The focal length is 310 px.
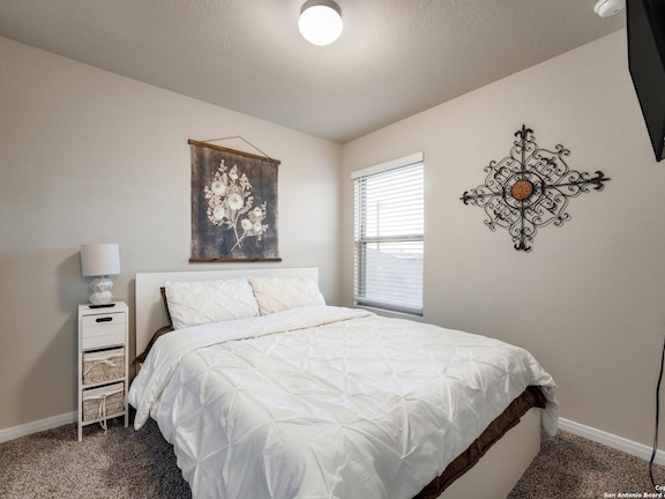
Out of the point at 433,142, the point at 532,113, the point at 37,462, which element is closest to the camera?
the point at 37,462

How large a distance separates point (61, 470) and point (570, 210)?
11.3 feet

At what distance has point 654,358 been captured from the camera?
5.97 feet

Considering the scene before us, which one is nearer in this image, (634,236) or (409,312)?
(634,236)

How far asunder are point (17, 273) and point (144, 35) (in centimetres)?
173

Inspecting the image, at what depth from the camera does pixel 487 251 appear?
2559 millimetres

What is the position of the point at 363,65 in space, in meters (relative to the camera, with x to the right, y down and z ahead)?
(0.22, -1.33, 2.28)

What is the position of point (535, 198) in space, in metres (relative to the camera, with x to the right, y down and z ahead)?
(1.49, -0.38, 2.30)

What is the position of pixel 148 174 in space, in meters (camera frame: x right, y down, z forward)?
(-1.48, -0.60, 2.54)

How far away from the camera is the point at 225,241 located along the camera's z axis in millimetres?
2947

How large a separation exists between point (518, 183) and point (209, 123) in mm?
2650

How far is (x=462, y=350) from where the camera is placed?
1675 millimetres

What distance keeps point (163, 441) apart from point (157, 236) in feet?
4.89

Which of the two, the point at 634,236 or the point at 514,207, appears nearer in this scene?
the point at 634,236

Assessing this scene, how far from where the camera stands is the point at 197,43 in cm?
205

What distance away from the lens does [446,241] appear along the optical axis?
2.83 meters

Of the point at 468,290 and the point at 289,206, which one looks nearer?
the point at 468,290

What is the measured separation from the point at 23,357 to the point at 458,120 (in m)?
3.68

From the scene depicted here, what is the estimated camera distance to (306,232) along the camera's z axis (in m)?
3.55

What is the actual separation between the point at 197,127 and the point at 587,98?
2.95 m

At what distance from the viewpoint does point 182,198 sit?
107 inches

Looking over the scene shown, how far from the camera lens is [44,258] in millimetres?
2128

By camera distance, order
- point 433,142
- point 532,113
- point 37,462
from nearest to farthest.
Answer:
point 37,462 → point 532,113 → point 433,142
